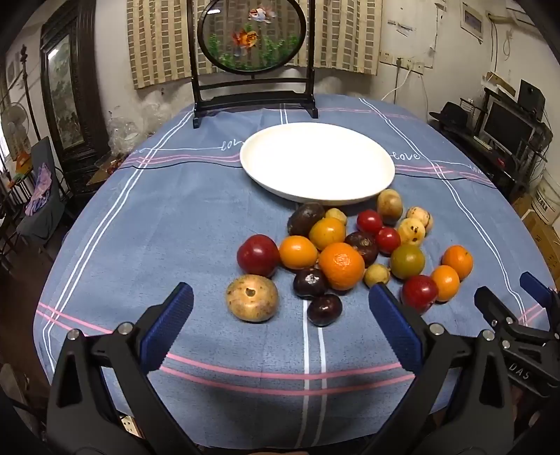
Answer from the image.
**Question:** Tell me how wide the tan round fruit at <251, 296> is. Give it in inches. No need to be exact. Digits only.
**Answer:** 2

